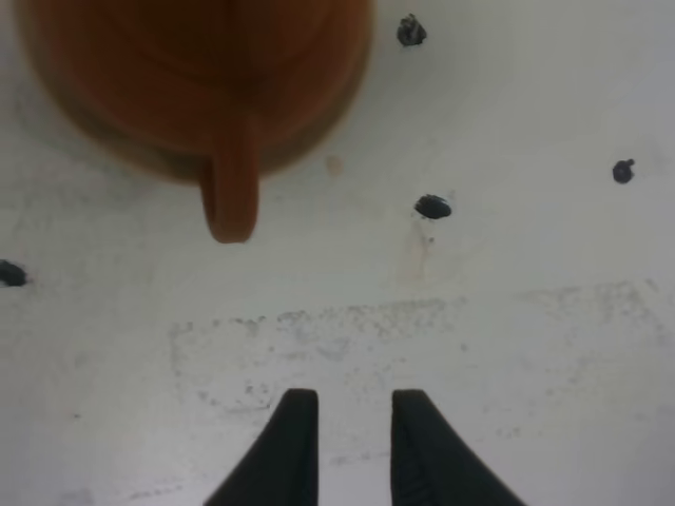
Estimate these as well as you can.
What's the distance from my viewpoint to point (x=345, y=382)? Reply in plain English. The distance between the lens and point (x=345, y=382) is 23.3 centimeters.
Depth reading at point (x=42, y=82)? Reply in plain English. Point (x=42, y=82) is at a depth of 19.4 centimeters.
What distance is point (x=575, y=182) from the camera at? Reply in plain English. Point (x=575, y=182) has a depth from the camera of 25.5 centimeters.
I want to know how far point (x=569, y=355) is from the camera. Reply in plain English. Point (x=569, y=355) has a depth from the camera of 26.0 centimeters.
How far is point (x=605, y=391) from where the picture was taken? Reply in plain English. The distance from the camera to point (x=605, y=391) is 26.6 centimeters.
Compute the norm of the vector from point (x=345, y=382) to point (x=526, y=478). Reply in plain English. The distance of point (x=345, y=382) from point (x=526, y=478) is about 8.8 centimeters.
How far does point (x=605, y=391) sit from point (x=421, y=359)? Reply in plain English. The segment joining point (x=421, y=359) and point (x=605, y=391) has a length of 8.5 centimeters.
